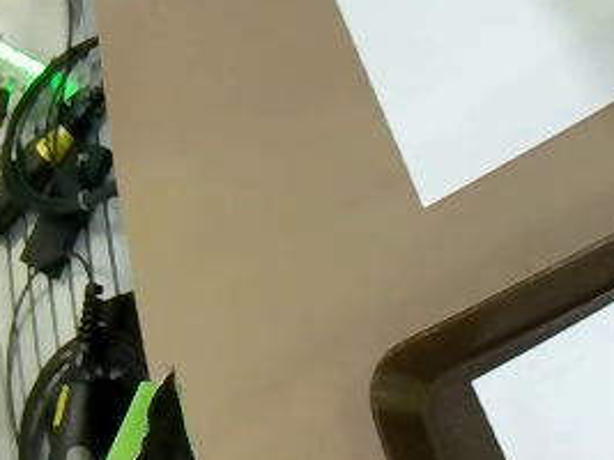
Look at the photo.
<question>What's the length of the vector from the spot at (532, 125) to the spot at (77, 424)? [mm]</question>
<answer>488</answer>
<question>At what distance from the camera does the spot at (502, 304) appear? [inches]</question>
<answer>17.1</answer>
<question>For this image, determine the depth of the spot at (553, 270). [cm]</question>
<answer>42.2</answer>
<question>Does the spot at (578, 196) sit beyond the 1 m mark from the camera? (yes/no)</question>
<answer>No.</answer>
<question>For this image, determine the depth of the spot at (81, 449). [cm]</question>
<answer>72.2</answer>
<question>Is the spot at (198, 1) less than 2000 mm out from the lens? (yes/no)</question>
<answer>Yes.</answer>
